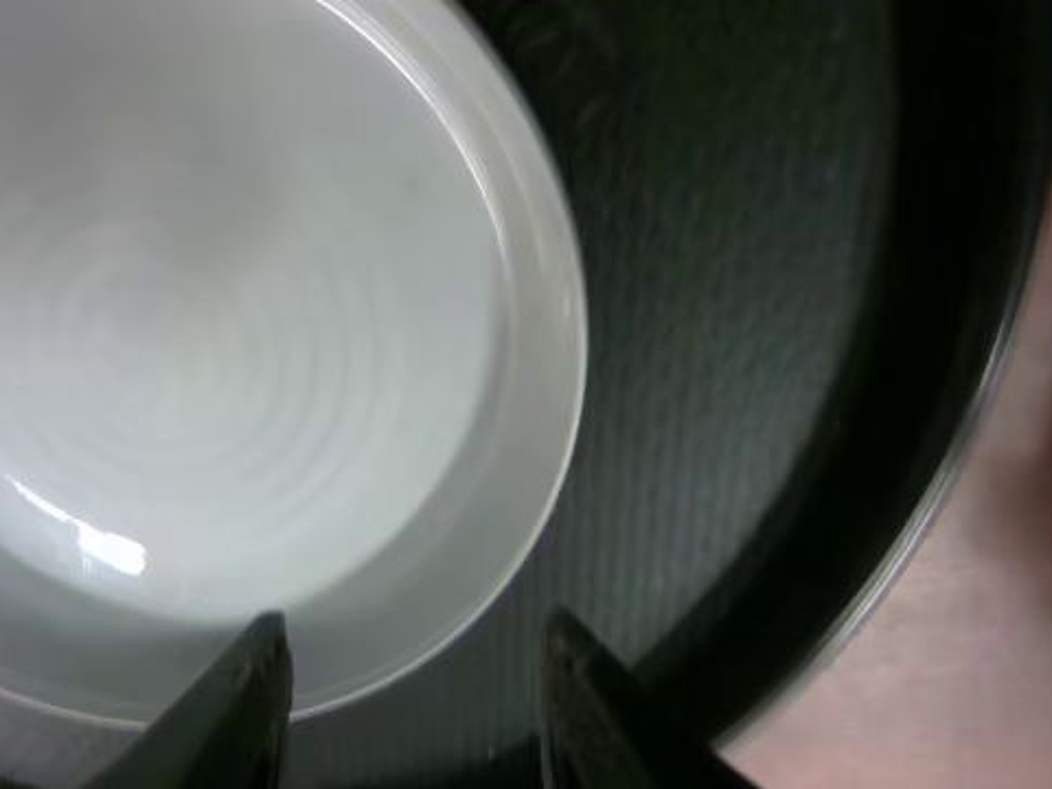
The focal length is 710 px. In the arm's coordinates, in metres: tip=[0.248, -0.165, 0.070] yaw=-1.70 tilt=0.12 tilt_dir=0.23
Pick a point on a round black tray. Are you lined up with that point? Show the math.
Round black tray: at (801, 141)
Where the gripper would land: (432, 430)
Gap right in the picture ≈ 0.073 m
Gap up in the picture ≈ 0.065 m
Picture right, in the arm's axes = (cos(yaw), sin(yaw)) = (cos(-1.70), sin(-1.70)) = (-0.129, -0.992)
Picture up, in the arm's axes = (-sin(yaw), cos(yaw)) = (0.992, -0.129)
Move = gap right × picture right + gap up × picture up = 0.073 × (-0.129, -0.992) + 0.065 × (0.992, -0.129) = (0.055, -0.081) m
Goal = tip + move = (0.248, -0.165) + (0.055, -0.081) = (0.303, -0.246) m
Distance to move = √(0.055² + (-0.081)²) = 0.098 m
Lined up (within 0.02 m)? 0.098 ≥ 0.02, so no
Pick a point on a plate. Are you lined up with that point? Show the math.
Plate: at (152, 292)
Where the gripper would land: (432, 430)
Gap right in the picture ≈ -0.062 m
Gap up in the picture ≈ 0.031 m
Picture right, in the arm's axes = (cos(yaw), sin(yaw)) = (cos(-1.70), sin(-1.70)) = (-0.129, -0.992)
Picture up, in the arm's axes = (-sin(yaw), cos(yaw)) = (0.992, -0.129)
Move = gap right × picture right + gap up × picture up = -0.062 × (-0.129, -0.992) + 0.031 × (0.992, -0.129) = (0.039, 0.058) m
Goal = tip + move = (0.248, -0.165) + (0.039, 0.058) = (0.287, -0.107) m
Distance to move = √(0.039² + 0.058²) = 0.070 m
Lined up (within 0.02 m)? 0.070 ≥ 0.02, so no
